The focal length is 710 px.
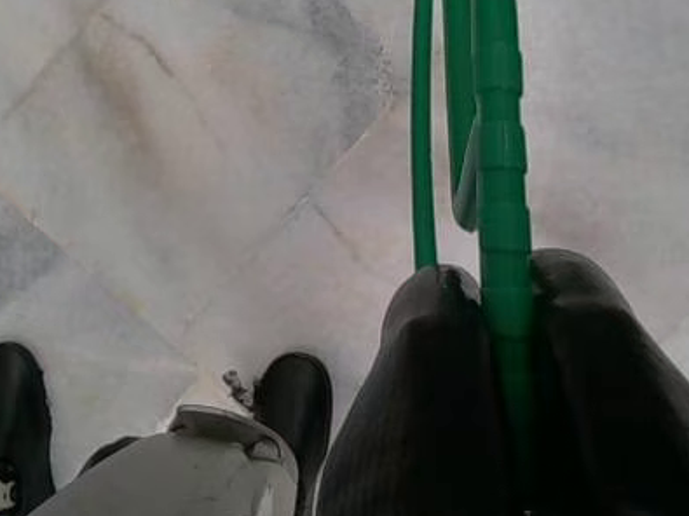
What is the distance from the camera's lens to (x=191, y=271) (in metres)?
0.682

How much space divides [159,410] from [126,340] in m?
0.074

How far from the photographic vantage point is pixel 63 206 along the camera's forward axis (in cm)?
69.8

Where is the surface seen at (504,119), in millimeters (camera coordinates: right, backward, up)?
(18, -78, 15)

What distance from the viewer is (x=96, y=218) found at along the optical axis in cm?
69.4

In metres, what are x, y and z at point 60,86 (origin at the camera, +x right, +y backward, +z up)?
(-0.274, -0.698, 0.166)

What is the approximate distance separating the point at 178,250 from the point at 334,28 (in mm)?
255

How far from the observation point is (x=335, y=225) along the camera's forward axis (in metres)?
0.664

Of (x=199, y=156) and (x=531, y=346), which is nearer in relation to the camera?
(x=531, y=346)

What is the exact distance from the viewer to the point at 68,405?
0.699 m

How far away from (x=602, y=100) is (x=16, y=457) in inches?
24.46

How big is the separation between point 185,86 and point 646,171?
1.432ft

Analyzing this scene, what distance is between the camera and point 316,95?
0.665 meters

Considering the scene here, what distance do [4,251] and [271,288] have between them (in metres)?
0.267

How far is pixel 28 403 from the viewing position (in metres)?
0.677

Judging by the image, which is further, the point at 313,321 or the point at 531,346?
the point at 313,321

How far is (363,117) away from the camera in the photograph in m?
0.659

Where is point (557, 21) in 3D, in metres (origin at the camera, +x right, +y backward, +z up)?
(0.195, -0.638, 0.216)

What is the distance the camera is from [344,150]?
661 millimetres

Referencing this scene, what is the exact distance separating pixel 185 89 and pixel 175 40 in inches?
1.89
